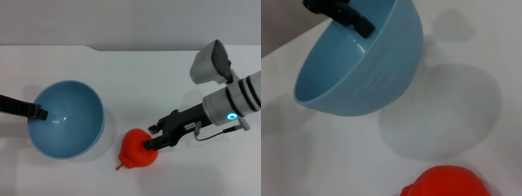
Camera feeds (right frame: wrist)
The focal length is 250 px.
Where along the depth axis is the spot at (263, 137), counting from the camera?
A. 21.8 cm
B. 42.9 cm
C. 11.1 cm
=> B
Where along the depth axis is the spot at (422, 19), counting from the camera?
A. 62.8 cm
B. 41.8 cm
=> B
Where along the depth axis is the spot at (262, 182), counting from the camera?
A. 12.2 cm
B. 64.1 cm
C. 21.2 cm
D. 36.9 cm
=> D
Where along the depth axis is the spot at (472, 168), counting from the camera?
A. 11.9 cm
B. 54.8 cm
C. 117.3 cm
D. 25.6 cm
=> D
Distance, the spot at (262, 182) to the spot at (422, 19)?
A. 7.8 cm
B. 76.4 cm
C. 16.6 cm
D. 35.7 cm
=> D
For the log: distance between the spot at (263, 137) and the spot at (472, 168)?
A. 18.7 cm
B. 35.1 cm
=> B
